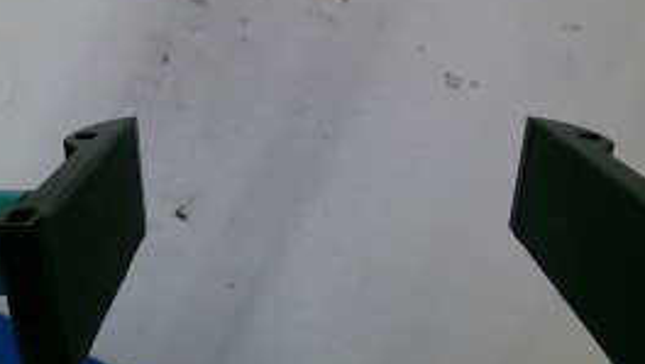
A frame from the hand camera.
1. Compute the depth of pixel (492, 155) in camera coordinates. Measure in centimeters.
roughly 25.6 centimeters
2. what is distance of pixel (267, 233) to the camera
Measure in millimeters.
roughly 260 millimeters
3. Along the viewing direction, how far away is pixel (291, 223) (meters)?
roughly 0.260 meters
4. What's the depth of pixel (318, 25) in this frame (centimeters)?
roughly 24.8 centimeters
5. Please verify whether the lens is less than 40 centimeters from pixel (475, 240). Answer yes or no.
yes
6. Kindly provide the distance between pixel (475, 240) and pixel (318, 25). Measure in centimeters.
roughly 12.7 centimeters
